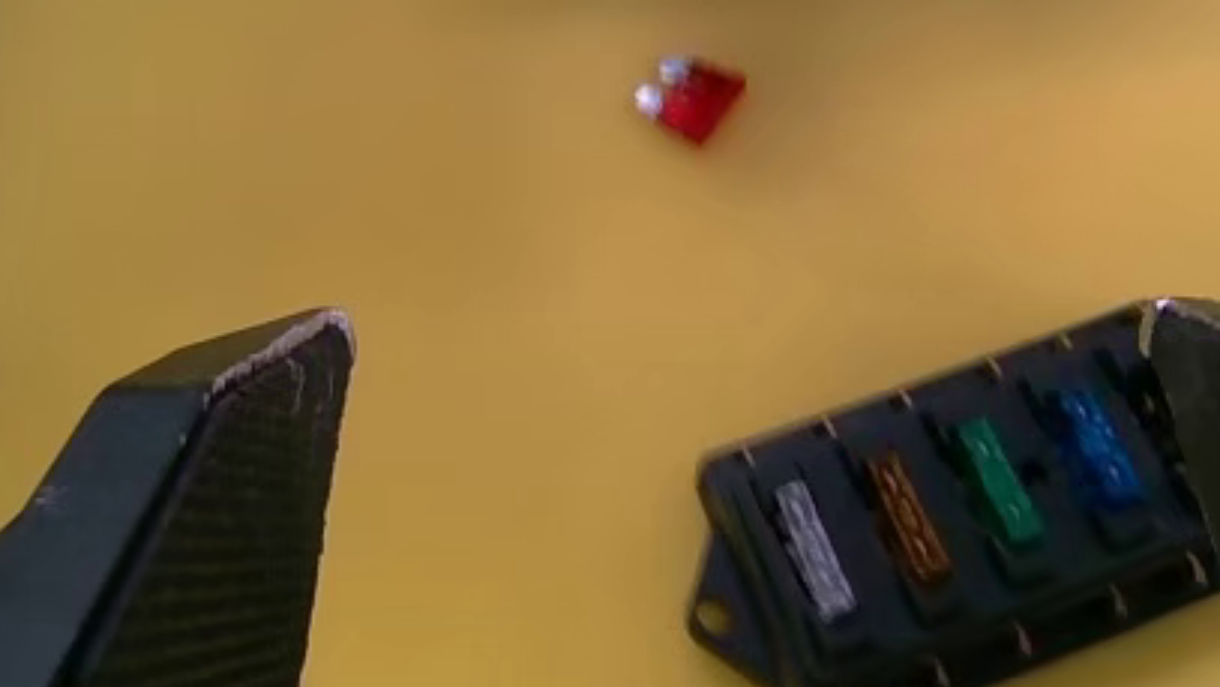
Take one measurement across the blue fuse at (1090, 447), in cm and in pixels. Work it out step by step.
Physical size ≈ 2.0 cm
Edges: (1062, 390), (1121, 508)
Size in pixels = √((1121 − 1062)² + (508 − 390)²) = 132 px
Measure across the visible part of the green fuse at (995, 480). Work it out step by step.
Physical size ≈ 2.0 cm
Edges: (966, 424), (1029, 544)
Size in pixels = √((1029 − 966)² + (544 − 424)²) = 136 px
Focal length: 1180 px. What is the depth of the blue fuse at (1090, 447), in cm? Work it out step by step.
Distance = focal length × physical size ÷ size in pixels = 1180 × 2.0 ÷ 132 = 17.9 cm
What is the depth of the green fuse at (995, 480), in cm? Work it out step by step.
Distance = focal length × physical size ÷ size in pixels = 1180 × 2.0 ÷ 136 = 17.4 cm
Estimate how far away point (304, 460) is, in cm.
9.1
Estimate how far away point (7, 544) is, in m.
0.063
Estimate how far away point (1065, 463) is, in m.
0.187
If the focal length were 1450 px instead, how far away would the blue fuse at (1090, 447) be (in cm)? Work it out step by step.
Distance = focal length × physical size ÷ size in pixels = 1450 × 2.0 ÷ 132 = 22.0 cm
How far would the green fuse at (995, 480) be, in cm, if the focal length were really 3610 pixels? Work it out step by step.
Distance = focal length × physical size ÷ size in pixels = 3610 × 2.0 ÷ 136 = 53.1 cm
